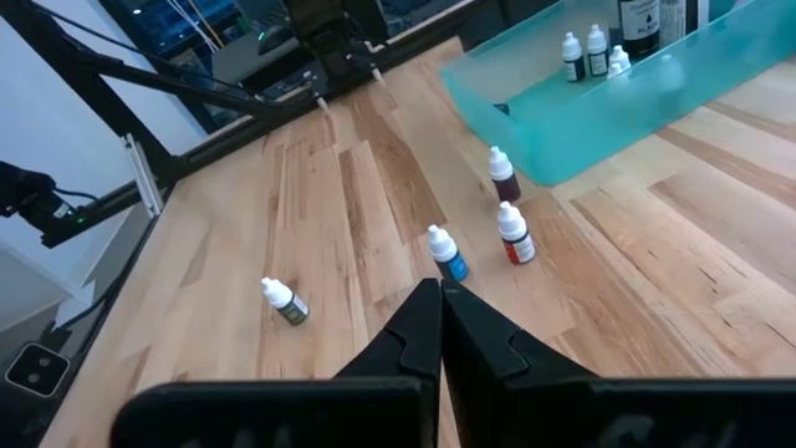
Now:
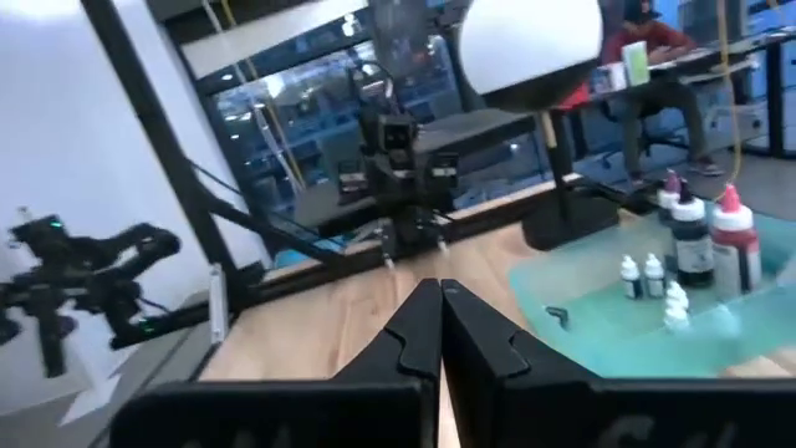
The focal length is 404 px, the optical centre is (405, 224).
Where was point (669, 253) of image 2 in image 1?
[614, 24]
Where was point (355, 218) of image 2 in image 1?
[280, 66]
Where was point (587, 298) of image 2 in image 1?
[529, 91]
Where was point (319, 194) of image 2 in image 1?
[236, 47]
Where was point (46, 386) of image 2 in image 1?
[22, 304]
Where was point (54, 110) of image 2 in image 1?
out of view
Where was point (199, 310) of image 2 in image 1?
[129, 191]
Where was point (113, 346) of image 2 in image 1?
[47, 245]
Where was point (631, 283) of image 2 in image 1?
[573, 63]
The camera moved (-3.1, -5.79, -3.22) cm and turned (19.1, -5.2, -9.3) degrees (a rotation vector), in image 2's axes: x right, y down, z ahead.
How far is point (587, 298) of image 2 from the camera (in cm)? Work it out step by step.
Same point in image 1: (529, 91)
Lens distortion: small
Corrected for the turn = (529, 91) rotated by (-19.1, 5.2, 9.3) degrees = (573, 252)
Shift in y = 252 - 298 = -46 px
Pixels from centre = 252 - 224 = 28 px
Depth = (focal length × move down - pixels from centre × move ahead) / shift = (404 × (-5.79) - 28 × (-3.22)) / (-46) = (-2339.16 - (-90.16)) / (-46) = -2249 / (-46) = 48.9 cm
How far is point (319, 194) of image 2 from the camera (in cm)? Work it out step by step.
Same point in image 1: (236, 47)
Lens distortion: small
Corrected for the turn = (236, 47) rotated by (-19.1, 5.2, 9.3) degrees = (307, 175)
Shift in y = 175 - 194 = -19 px
Pixels from centre = 175 - 224 = -49 px
Depth = (focal length × move down - pixels from centre × move ahead) / shift = (404 × (-5.79) - (-49) × (-3.22)) / (-19) = (-2339.16 - 157.78) / (-19) = -2496.94 / (-19) = 131.4 cm
